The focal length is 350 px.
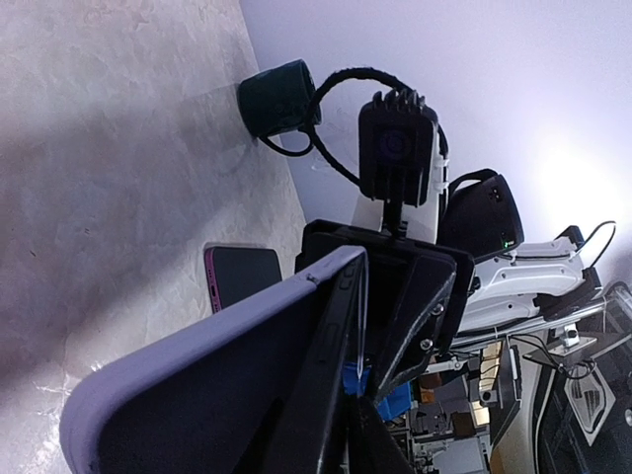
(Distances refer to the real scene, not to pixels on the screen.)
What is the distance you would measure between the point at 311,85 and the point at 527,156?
44.4 centimetres

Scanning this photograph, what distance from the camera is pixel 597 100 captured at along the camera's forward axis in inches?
19.77

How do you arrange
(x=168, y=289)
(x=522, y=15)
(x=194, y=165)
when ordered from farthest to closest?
(x=522, y=15) > (x=194, y=165) > (x=168, y=289)

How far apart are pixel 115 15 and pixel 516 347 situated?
92.0 cm

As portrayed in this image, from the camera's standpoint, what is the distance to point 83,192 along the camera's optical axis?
0.503ft

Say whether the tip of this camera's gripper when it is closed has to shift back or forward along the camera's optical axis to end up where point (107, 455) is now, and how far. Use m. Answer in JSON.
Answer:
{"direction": "back", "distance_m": 0.050}

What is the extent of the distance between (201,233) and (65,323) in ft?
0.490

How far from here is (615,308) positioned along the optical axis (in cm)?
66.4

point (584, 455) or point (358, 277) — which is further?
point (584, 455)

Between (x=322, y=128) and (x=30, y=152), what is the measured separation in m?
0.546

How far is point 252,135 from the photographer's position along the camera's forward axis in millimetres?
428

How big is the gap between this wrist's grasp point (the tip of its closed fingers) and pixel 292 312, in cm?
3.1

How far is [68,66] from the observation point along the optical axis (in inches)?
5.66

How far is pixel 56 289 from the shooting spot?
0.416ft

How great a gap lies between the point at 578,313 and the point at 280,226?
0.787m

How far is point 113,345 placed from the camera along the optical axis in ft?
0.504

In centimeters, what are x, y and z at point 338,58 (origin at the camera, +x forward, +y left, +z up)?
(55.3, -3.7, 31.1)

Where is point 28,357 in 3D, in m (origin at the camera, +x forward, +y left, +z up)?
(0.102, 0.118, -0.049)

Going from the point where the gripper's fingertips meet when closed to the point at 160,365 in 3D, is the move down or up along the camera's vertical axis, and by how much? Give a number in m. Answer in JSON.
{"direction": "up", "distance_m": 0.027}

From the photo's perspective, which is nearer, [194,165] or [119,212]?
[119,212]

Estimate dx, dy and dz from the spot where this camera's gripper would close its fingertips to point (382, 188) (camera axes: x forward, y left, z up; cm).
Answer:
(7.0, -3.0, 7.5)

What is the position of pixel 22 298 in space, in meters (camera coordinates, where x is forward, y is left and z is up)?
(0.107, 0.122, -0.025)

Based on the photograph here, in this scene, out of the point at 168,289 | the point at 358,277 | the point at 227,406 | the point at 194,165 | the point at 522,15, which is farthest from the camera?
the point at 522,15

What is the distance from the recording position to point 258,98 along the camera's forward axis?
15.50 inches

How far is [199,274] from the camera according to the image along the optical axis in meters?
0.256

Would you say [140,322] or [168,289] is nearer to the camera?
[140,322]

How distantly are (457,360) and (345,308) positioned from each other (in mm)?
829
